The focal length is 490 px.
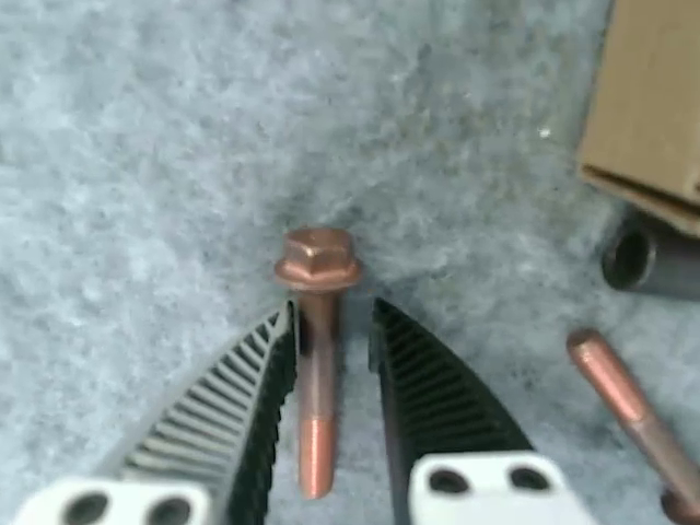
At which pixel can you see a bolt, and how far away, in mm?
[316,371], 117 mm

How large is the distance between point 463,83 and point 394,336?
58mm

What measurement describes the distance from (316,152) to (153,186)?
0.037 m

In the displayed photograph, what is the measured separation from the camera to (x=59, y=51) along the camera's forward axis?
0.101 meters

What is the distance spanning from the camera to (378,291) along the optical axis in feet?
0.395

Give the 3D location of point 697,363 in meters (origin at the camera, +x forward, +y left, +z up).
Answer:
(0.132, -0.094, -0.027)

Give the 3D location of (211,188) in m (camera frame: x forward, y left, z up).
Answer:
(0.110, 0.031, 0.017)

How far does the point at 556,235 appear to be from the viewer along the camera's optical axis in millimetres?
119

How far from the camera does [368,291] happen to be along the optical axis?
120 millimetres

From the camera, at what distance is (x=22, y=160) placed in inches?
4.19

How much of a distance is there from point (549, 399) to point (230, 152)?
0.340 feet

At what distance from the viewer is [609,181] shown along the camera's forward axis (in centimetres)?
10.3

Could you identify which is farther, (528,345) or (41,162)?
(528,345)

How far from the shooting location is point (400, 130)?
4.32 inches

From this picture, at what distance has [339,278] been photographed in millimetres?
107

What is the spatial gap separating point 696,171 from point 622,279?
44 mm

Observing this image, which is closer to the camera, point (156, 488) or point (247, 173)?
point (156, 488)

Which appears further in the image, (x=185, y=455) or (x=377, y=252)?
(x=377, y=252)
